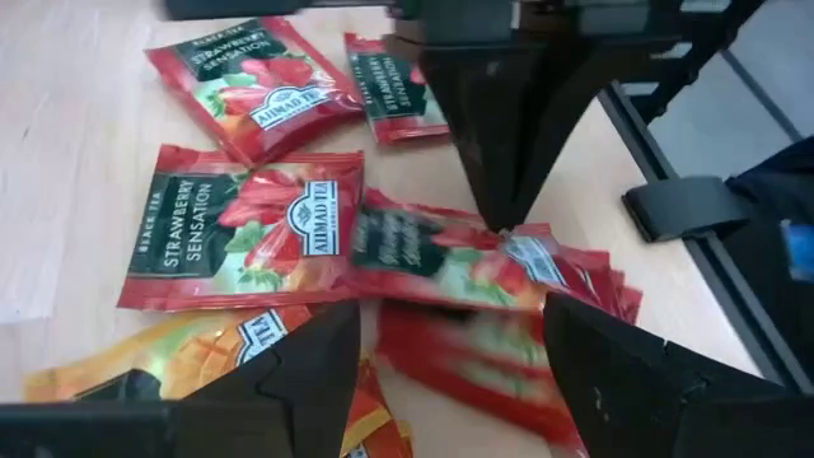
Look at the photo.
**Given the gripper's current pointing direction, how far ahead of the fingertips is the red sachets at pixel (483, 260)?**
1.0in

**how far left or right do the fingers have to go to be in line with the red sachets at pixel (483, 260)**
right 0.5in

